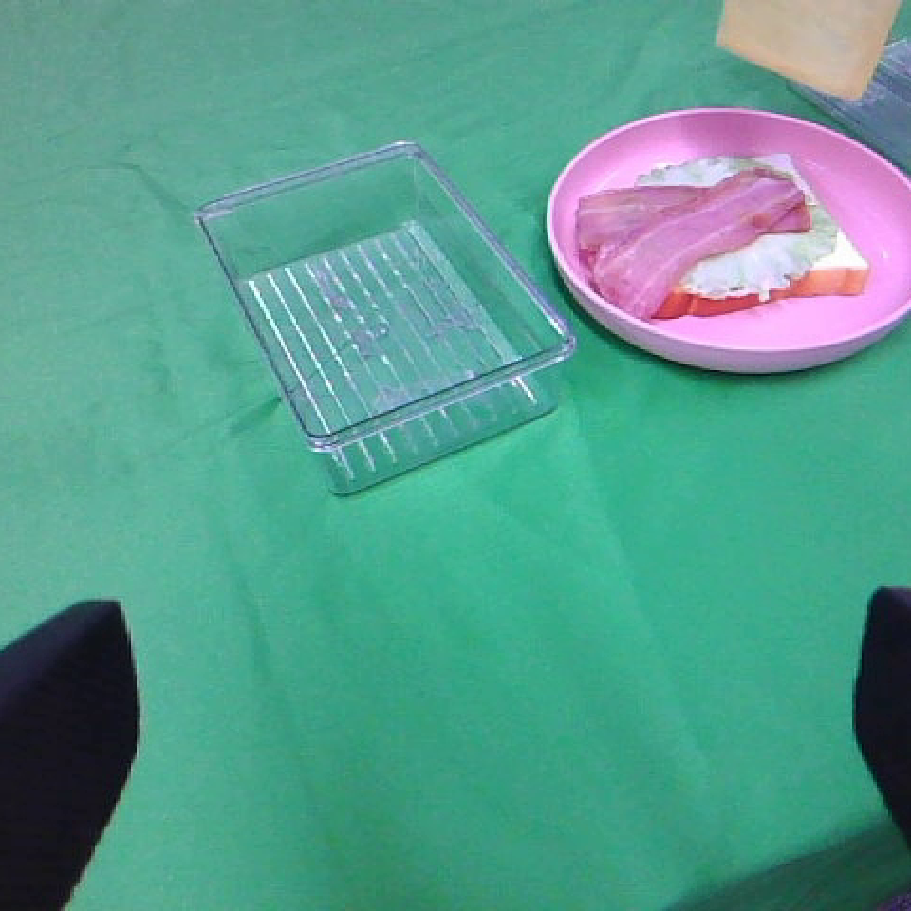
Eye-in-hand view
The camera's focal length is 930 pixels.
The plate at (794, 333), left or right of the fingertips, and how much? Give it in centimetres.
16.3 centimetres to the right
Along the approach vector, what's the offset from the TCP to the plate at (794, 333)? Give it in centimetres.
37.4 centimetres
